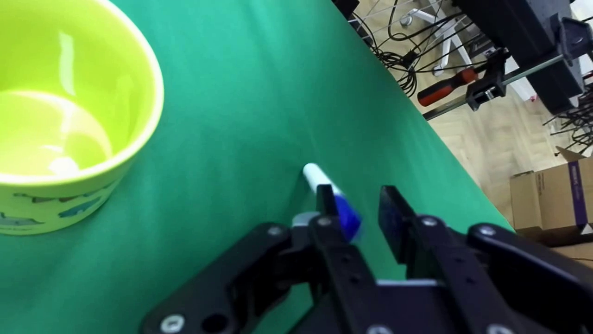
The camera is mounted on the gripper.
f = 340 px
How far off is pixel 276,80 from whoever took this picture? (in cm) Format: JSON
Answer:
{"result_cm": 31.1}
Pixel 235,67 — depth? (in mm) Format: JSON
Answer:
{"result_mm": 288}
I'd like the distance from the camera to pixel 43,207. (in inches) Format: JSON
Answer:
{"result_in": 5.0}
